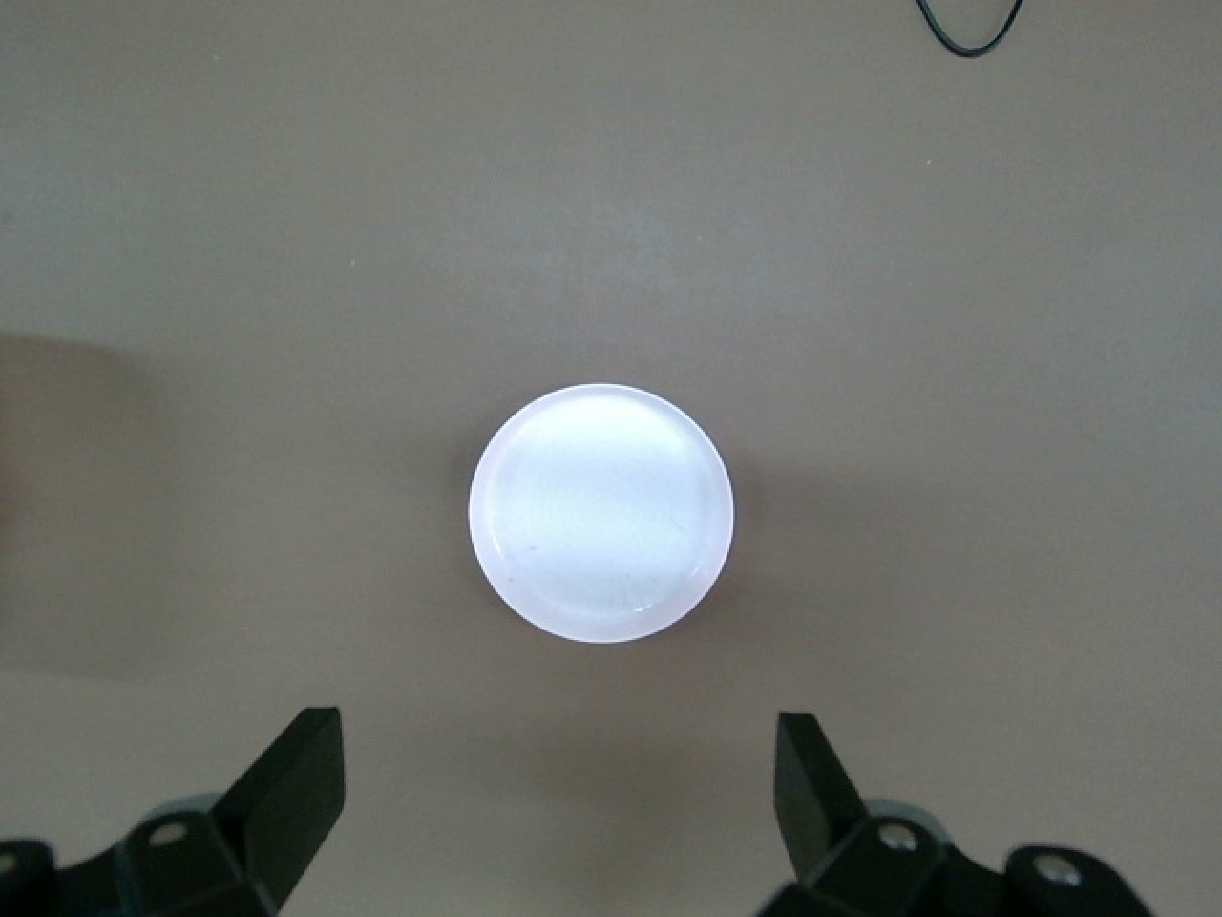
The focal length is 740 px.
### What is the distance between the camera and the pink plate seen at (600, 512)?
0.534 m

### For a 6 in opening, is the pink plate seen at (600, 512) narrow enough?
No

